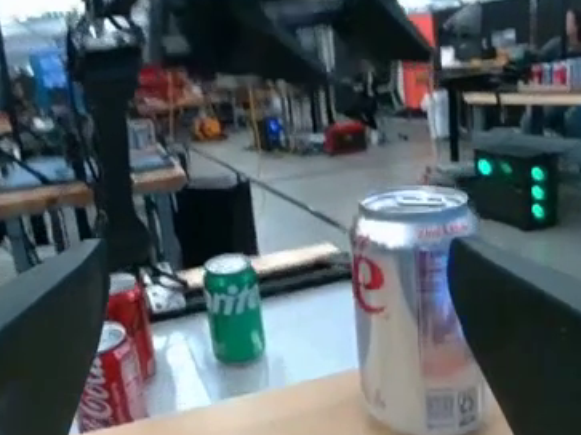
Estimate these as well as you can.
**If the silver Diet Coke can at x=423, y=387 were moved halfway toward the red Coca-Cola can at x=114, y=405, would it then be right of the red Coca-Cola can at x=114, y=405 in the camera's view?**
yes

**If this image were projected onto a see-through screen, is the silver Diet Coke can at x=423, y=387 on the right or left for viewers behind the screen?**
left

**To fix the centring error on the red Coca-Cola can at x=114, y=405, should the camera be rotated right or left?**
left

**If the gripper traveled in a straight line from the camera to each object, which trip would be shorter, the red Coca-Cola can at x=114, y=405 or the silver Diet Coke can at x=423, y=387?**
the silver Diet Coke can

